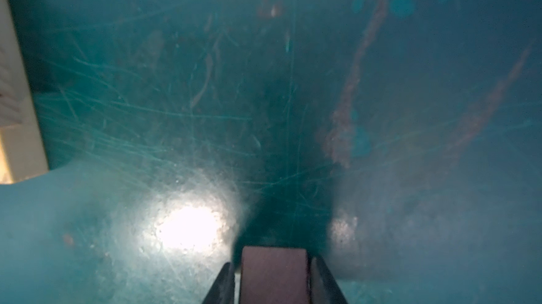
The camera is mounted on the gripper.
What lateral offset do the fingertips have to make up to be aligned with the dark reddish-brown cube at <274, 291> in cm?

Right by 0.6 centimeters

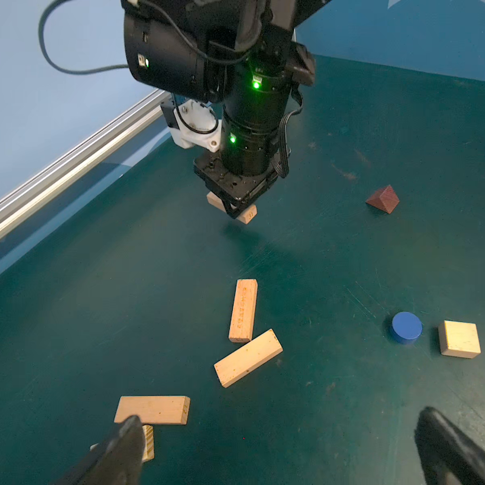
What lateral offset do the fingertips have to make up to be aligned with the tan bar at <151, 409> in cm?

Left by 13.1 centimeters

